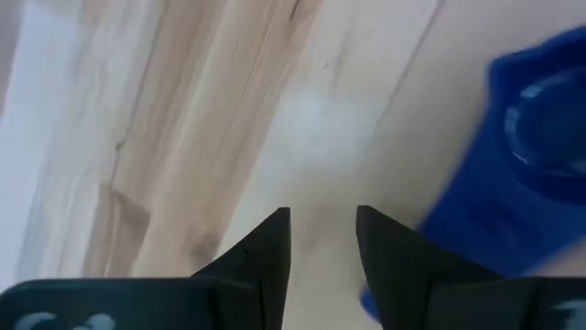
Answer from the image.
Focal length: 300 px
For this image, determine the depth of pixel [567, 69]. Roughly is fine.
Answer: It's about 0.10 meters away.
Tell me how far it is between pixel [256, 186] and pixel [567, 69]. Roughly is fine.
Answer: That's roughly 0.12 meters.
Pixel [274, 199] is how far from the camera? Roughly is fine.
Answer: That's 0.14 meters.
